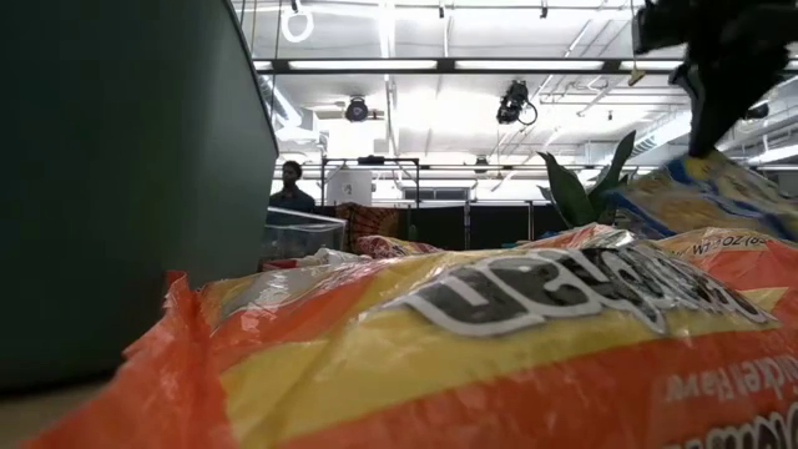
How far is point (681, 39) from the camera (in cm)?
36.2
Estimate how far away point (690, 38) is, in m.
0.36
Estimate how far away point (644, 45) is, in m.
0.36
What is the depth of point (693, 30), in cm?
33.9
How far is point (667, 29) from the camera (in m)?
0.34
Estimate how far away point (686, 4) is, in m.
0.32
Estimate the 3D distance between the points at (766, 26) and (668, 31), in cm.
8.4
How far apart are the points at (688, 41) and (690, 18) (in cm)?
6.1
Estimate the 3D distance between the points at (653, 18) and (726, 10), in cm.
5.1
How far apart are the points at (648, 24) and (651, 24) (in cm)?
0.3
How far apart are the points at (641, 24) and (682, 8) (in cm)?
3.3
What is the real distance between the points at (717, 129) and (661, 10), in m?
0.11
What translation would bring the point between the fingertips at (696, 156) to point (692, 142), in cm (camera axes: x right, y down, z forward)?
-0.5, -1.2, -0.2
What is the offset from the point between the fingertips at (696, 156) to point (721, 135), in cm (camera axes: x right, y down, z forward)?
0.9, -1.6, -1.7
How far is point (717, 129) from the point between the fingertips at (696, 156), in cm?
2.8
